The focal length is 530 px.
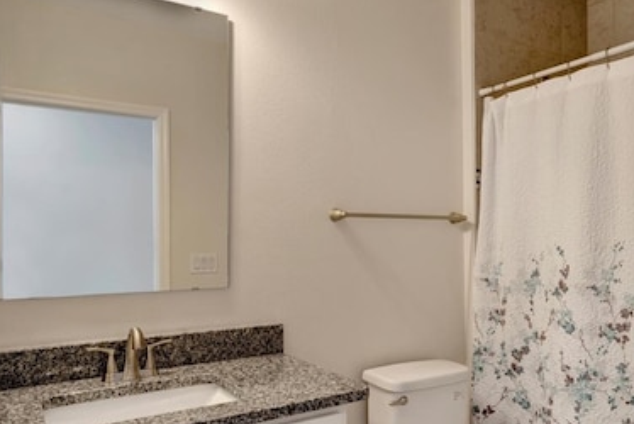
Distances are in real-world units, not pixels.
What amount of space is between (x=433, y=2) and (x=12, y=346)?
6.22 ft

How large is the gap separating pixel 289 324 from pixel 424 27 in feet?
4.24

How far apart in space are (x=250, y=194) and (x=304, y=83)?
0.44 meters

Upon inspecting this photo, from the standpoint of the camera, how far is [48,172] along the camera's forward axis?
4.86 feet

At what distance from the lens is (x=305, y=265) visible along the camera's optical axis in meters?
1.84

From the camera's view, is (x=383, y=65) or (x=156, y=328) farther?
(x=383, y=65)

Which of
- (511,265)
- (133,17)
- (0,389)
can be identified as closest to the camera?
(0,389)

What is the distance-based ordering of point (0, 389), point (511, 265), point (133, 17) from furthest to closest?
point (511, 265), point (133, 17), point (0, 389)

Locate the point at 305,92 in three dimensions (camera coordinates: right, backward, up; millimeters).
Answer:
(-32, -1873, 410)

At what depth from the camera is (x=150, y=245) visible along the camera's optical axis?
160 centimetres

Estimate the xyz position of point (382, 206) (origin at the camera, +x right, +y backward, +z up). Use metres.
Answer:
(0.25, -2.00, 0.02)

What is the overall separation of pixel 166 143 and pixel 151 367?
655 millimetres

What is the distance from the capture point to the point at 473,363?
2.06 meters

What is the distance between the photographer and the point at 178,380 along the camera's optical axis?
4.77 ft

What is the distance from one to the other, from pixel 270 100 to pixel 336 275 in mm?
643

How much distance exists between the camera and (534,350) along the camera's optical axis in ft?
6.04

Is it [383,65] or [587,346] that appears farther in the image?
[383,65]

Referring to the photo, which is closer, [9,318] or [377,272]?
[9,318]

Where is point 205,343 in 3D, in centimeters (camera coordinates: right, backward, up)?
(-33, -161, -40)

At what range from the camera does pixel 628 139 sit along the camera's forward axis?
1.63m

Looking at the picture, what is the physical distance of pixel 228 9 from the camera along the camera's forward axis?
176 cm

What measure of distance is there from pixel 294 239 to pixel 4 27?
980mm

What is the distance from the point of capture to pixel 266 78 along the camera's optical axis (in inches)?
71.1
